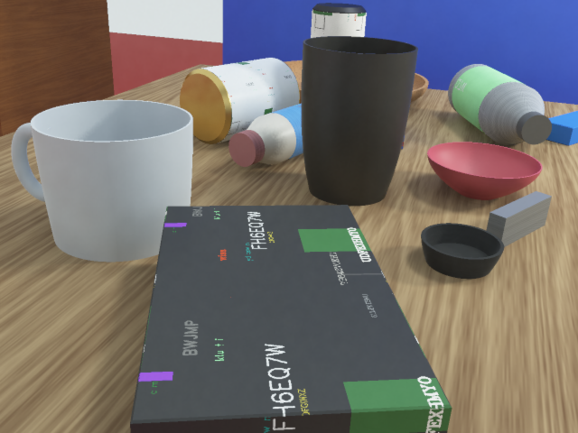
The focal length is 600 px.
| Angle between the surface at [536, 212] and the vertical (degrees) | 0 |
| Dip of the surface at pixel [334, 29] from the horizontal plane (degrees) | 90 |
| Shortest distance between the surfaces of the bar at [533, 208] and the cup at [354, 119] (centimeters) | 8.8 |
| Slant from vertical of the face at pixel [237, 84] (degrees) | 43 |
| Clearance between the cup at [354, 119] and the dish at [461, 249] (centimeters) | 7.2 |
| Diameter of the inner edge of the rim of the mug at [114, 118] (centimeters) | 9.7 |
